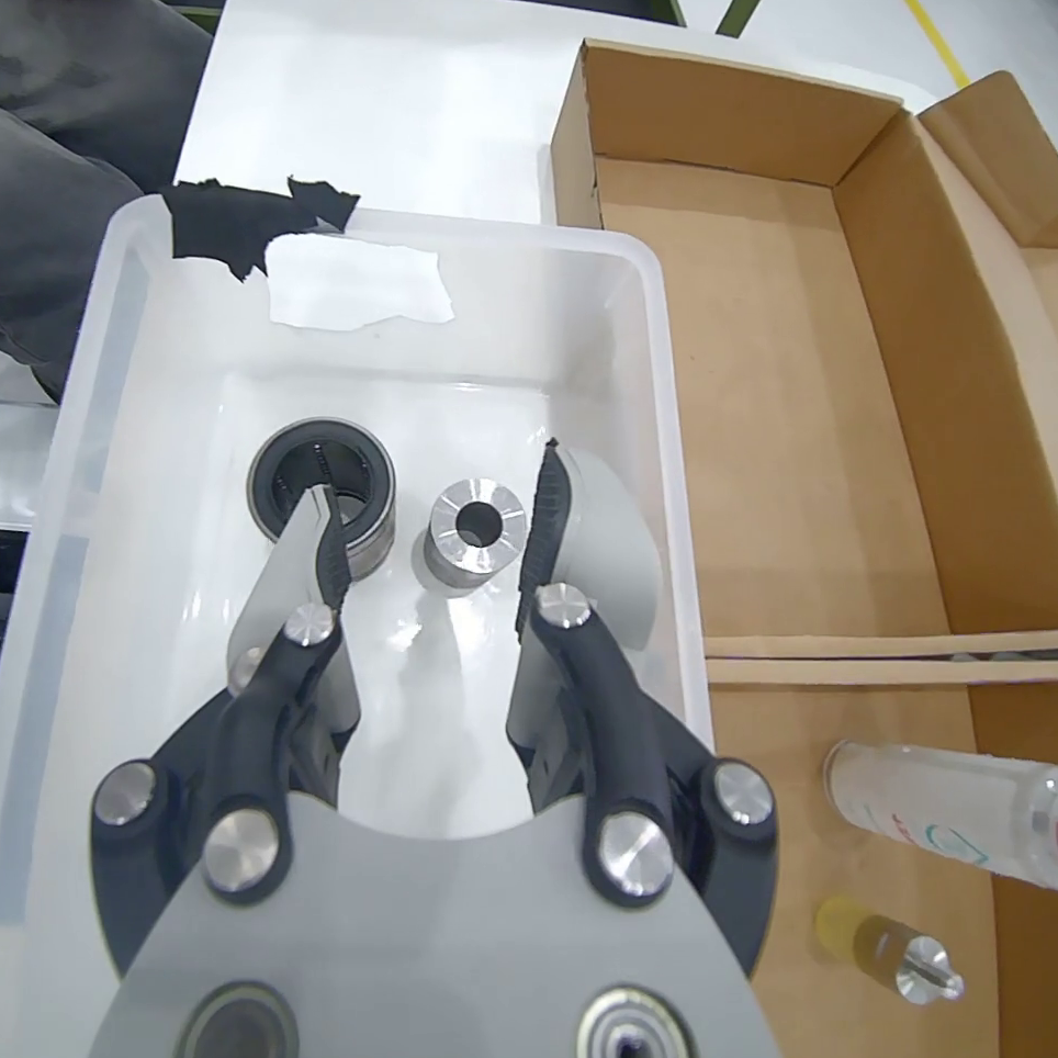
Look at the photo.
<question>How much length does the slotted silver cap at column 887, row 955 have?
(1) 5.9 cm
(2) 11.8 cm</question>
<answer>1</answer>
